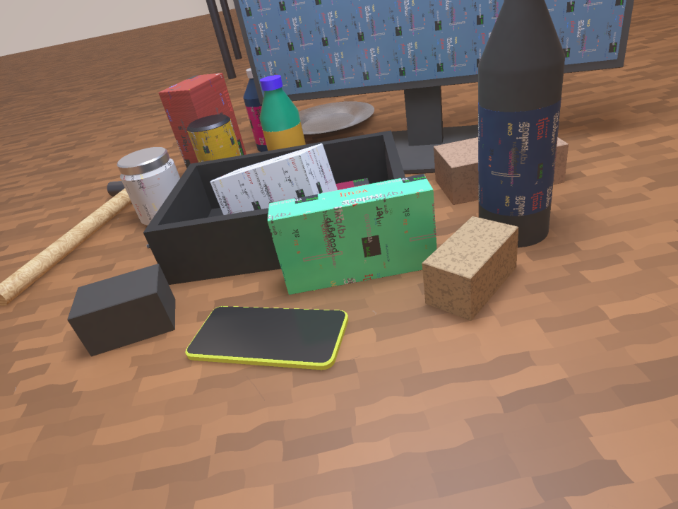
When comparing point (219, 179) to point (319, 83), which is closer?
point (219, 179)

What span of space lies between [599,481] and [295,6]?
682 mm

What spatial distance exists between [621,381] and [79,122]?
1.533 metres

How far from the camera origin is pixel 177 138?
0.750m

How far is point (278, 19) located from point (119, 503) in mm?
652

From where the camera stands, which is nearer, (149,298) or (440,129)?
(149,298)

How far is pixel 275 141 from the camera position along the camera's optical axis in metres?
0.672

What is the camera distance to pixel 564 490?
28.6 centimetres

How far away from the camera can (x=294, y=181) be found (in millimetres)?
541

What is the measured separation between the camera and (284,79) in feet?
2.457

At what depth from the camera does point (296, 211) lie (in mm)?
454

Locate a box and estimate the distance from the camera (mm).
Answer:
(354, 233), 465 mm

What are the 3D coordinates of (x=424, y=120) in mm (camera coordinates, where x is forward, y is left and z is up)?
(740, -138, 215)

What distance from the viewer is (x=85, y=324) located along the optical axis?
0.450 meters

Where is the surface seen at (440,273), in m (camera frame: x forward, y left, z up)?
(0.415, -0.091, -0.017)

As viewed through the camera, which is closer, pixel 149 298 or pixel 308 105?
pixel 149 298

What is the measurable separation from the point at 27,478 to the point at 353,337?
0.283 metres

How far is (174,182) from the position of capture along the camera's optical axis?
68.3cm
